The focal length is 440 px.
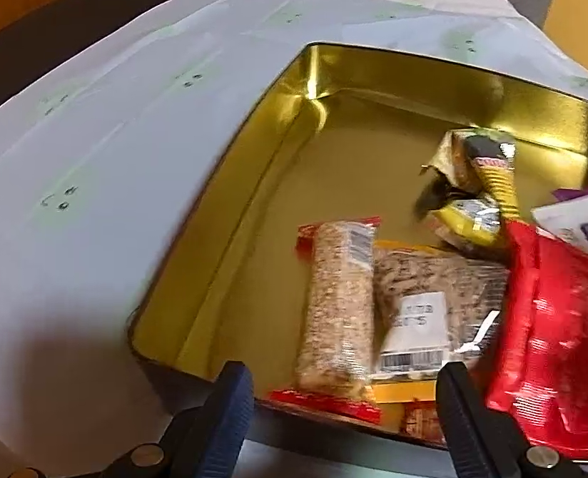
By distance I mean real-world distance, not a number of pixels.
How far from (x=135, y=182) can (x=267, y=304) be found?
0.428ft

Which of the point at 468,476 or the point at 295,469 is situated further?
the point at 295,469

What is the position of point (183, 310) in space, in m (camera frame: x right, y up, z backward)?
(-0.050, -0.031, -0.190)

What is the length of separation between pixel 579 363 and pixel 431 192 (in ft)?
0.489

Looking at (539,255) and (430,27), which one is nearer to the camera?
(539,255)

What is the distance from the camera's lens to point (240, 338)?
0.664 ft

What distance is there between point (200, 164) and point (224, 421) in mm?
227

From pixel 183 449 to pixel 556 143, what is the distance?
34.9 cm

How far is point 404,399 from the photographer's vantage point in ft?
0.549

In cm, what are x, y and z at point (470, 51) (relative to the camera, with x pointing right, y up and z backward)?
(18.4, 20.3, -41.2)

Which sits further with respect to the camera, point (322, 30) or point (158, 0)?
point (158, 0)

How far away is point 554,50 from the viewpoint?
0.452m

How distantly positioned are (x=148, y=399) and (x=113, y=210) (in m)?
0.128

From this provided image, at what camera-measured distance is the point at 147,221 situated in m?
0.254

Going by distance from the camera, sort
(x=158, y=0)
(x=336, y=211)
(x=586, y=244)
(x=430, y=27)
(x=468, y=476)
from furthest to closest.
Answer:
(x=158, y=0) > (x=430, y=27) > (x=336, y=211) > (x=586, y=244) > (x=468, y=476)

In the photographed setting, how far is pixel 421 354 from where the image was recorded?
6.67 inches

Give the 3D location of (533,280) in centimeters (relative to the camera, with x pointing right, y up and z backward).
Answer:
(10.5, -1.8, -17.2)

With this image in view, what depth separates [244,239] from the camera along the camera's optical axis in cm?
24.3

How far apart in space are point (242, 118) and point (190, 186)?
8.2cm

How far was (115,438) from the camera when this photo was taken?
0.547 ft

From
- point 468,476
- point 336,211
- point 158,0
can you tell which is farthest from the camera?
point 158,0

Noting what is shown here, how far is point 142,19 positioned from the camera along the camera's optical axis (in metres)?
0.478

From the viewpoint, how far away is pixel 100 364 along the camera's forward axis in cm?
19.2
